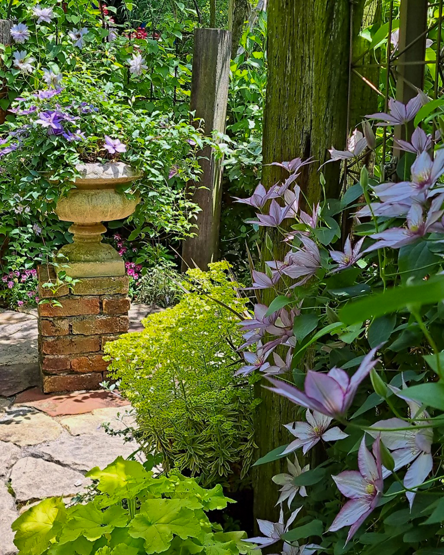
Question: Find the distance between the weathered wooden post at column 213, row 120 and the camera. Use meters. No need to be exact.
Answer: Roughly 4.38 meters

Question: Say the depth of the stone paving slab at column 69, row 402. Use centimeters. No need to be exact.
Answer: Roughly 352 centimeters

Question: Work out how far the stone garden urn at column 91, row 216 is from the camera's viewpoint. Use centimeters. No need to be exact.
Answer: Roughly 350 centimeters

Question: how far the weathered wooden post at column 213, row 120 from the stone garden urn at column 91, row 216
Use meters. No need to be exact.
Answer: Roughly 1.12 meters

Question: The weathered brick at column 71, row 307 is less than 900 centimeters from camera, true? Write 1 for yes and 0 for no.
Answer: 1

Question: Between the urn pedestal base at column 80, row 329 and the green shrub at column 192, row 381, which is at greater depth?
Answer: The urn pedestal base

